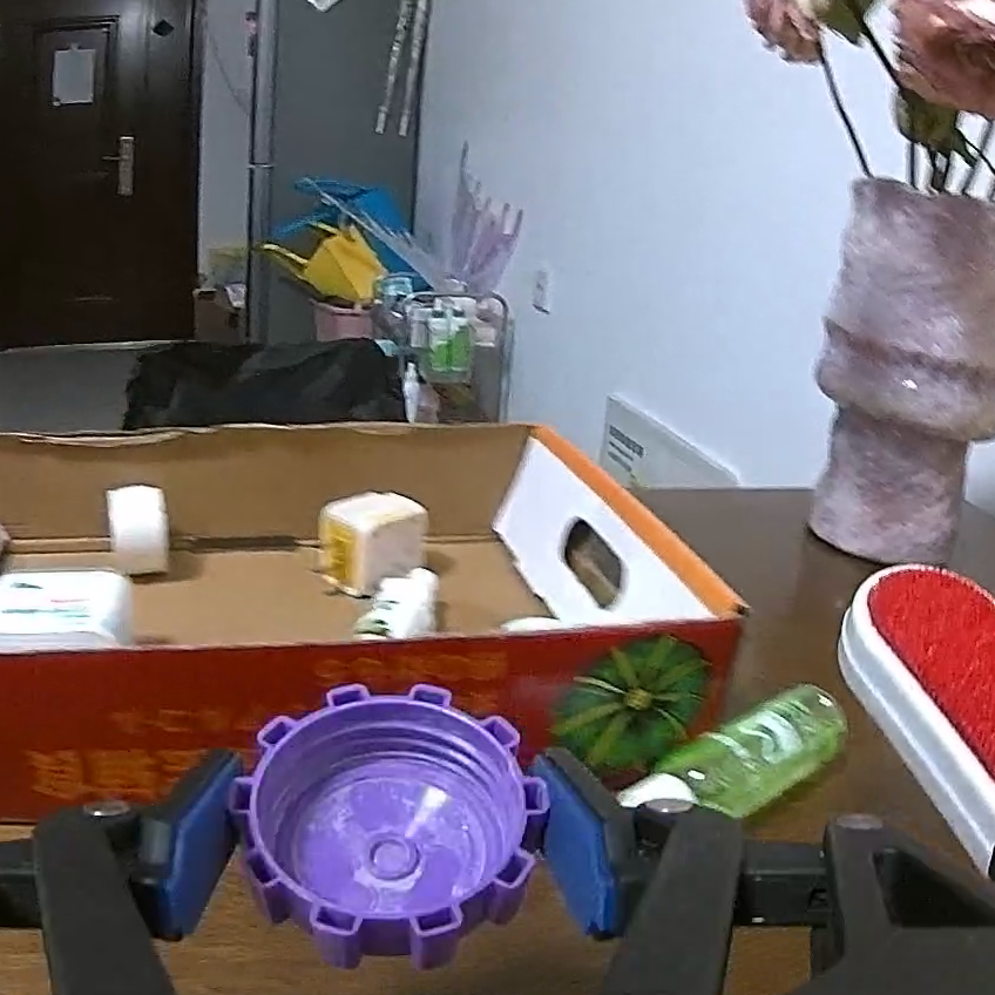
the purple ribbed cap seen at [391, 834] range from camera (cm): 14.7
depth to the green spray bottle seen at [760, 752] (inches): 11.0
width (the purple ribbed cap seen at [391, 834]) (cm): 4.9
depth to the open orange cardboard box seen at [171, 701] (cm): 25.4
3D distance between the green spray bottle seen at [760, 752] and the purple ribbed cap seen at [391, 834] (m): 0.184
